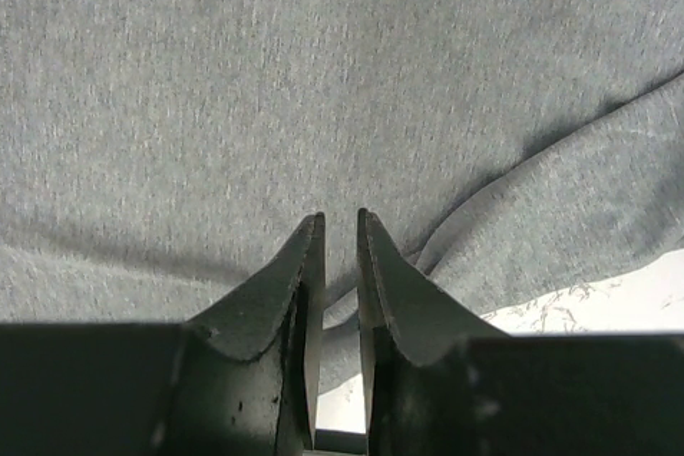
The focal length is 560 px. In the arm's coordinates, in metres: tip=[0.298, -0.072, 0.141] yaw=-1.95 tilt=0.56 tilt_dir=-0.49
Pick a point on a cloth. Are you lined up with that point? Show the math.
Cloth: at (466, 25)
Going straight down, the gripper lands at: (323, 108)
Error right in the image ~ 0.068 m
Error up in the image ~ 0.039 m
Image right, in the arm's axes = (cos(yaw), sin(yaw)) = (cos(-1.95), sin(-1.95)) = (-0.370, -0.929)
Image up, in the arm's axes = (-sin(yaw), cos(yaw)) = (0.929, -0.370)
Move = error right * image right + error up * image up = 0.068 * (-0.370, -0.929) + 0.039 * (0.929, -0.370) = (0.011, -0.078) m
New position = tip + move = (0.298, -0.072) + (0.011, -0.078) = (0.309, -0.150) m
Distance to move = sqrt(0.011**2 + (-0.078)**2) = 0.079 m
Lined up (within 0.02 m)? 0.079 >= 0.02, so no
